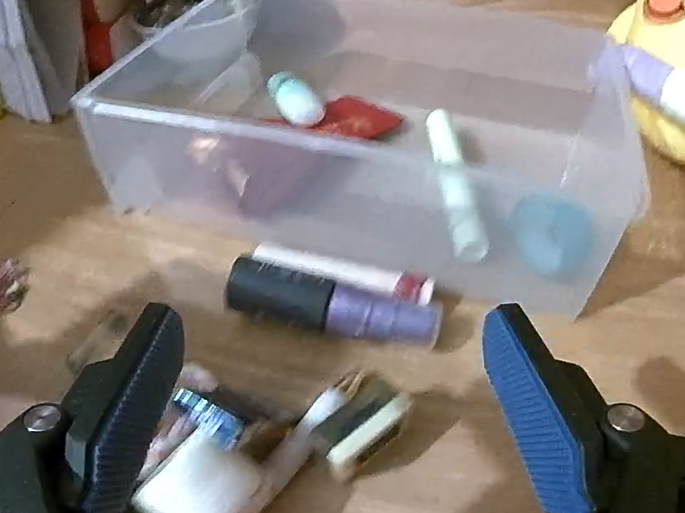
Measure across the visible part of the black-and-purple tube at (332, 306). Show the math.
Actual size: about 8.9 cm
Edges: (228, 280), (438, 333)
Apparent size = sqrt((438 - 228)^2 + (333 - 280)^2) = 217 px
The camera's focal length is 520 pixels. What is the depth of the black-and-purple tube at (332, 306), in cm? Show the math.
Distance = focal length * actual size / apparent size = 520 * 8.9 / 217 = 21.3 cm
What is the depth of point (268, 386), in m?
0.200
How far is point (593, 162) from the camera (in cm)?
26.5
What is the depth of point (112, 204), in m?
0.292
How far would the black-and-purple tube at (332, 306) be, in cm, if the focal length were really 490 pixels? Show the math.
Distance = focal length * actual size / apparent size = 490 * 8.9 / 217 = 20.1 cm
